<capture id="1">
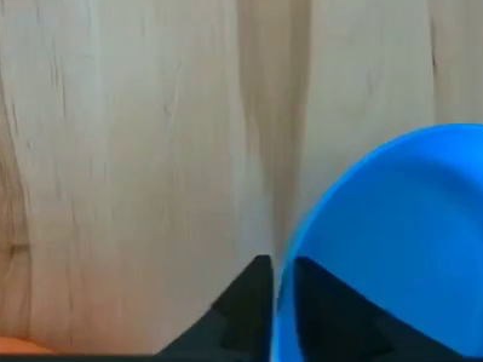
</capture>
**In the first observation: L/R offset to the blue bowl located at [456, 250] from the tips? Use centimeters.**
Right by 5.8 cm

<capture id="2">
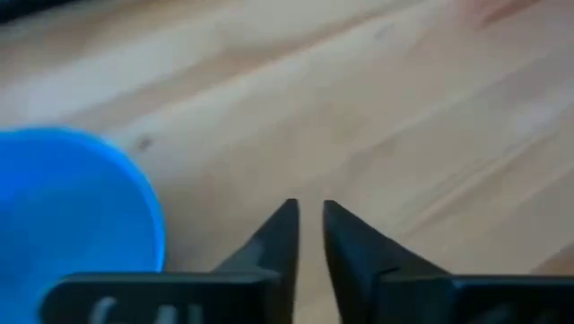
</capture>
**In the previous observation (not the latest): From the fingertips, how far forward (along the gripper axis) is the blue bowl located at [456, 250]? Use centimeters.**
2.1 cm

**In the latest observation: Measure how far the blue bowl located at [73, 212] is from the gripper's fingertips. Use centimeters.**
16.4 cm

